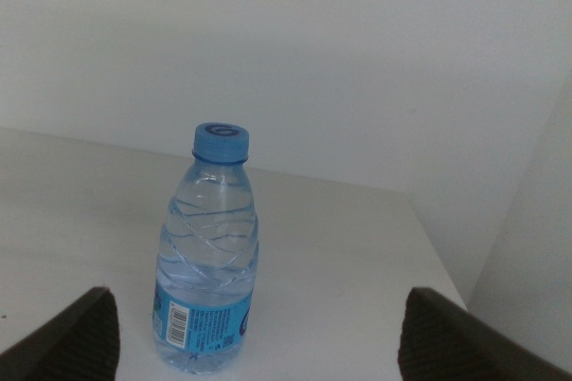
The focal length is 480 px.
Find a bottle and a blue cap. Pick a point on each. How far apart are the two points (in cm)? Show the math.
Bottle: at (209, 249), depth ≈ 27.7 cm
Blue cap: at (220, 139), depth ≈ 26.7 cm
Difference across the image ≈ 6.3 cm
Depth difference = 27.7 - 26.7 = 1.0 cm
Distance = sqrt(difference across the image^2 + depth difference^2) = sqrt(6.3^2 + 1.0^2) = 6.4 cm
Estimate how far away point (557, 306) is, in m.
0.54
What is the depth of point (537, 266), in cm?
58.6
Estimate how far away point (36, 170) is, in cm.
55.6
